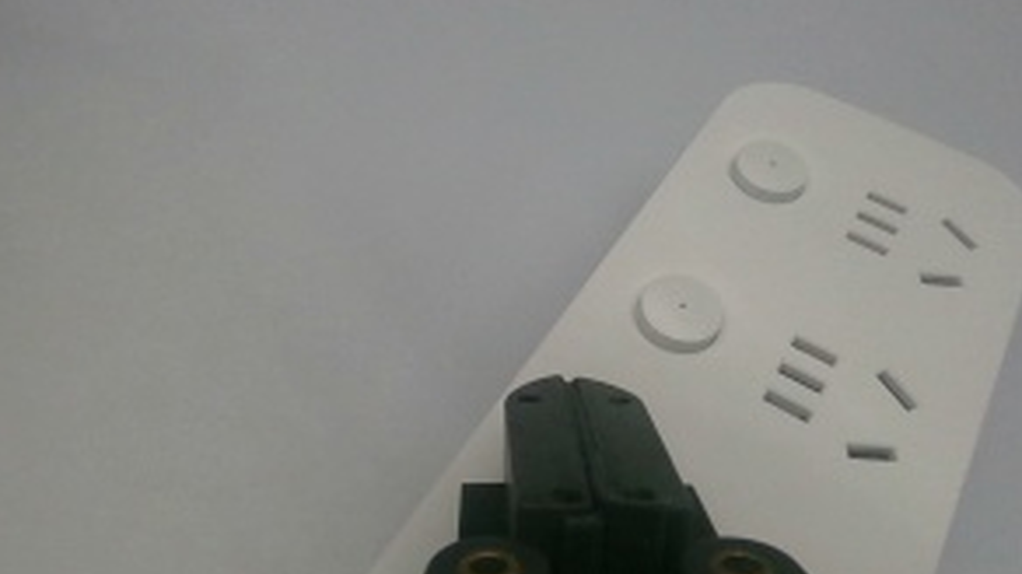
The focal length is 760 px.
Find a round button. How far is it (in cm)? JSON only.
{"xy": [680, 309], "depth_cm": 12.7}
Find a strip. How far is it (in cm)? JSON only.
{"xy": [827, 358], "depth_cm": 12.8}
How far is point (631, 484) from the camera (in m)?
0.076
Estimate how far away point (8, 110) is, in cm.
19.1
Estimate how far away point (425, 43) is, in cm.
21.6
